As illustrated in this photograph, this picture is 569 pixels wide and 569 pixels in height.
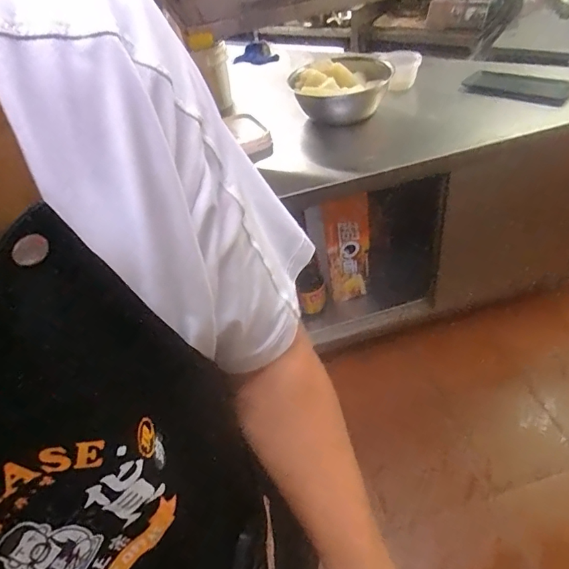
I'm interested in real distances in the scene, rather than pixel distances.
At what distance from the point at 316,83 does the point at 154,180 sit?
1.24 m

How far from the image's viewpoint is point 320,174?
1.15m

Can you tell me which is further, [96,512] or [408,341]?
[408,341]

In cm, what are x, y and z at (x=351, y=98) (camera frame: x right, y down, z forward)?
(19.1, -53.5, 127.9)

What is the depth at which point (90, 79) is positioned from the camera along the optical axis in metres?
0.18

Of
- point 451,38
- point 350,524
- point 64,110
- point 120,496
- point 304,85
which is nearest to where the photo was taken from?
point 64,110

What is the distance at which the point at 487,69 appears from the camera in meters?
1.47

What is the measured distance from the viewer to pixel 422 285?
60.76 inches

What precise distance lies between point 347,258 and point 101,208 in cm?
132.0

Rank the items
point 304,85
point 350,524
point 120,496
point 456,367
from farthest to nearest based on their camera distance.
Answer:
point 456,367
point 304,85
point 350,524
point 120,496

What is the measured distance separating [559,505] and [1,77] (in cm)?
160.0

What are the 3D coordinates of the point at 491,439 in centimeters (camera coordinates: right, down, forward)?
(63.7, 47.5, 140.7)

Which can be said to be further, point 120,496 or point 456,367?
point 456,367

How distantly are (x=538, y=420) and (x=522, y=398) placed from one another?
7.7 cm

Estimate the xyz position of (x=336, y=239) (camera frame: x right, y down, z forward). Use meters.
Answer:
(0.167, -0.144, 1.443)

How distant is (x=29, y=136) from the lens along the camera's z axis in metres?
0.18

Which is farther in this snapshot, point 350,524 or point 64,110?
point 350,524

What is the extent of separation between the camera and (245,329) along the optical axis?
12.52 inches

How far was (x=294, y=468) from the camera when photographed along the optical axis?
387 mm

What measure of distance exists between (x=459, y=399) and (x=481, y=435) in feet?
0.39

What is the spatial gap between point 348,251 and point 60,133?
1.31 metres

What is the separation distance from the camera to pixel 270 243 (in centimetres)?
36.5

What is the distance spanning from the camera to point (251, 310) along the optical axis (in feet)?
1.04
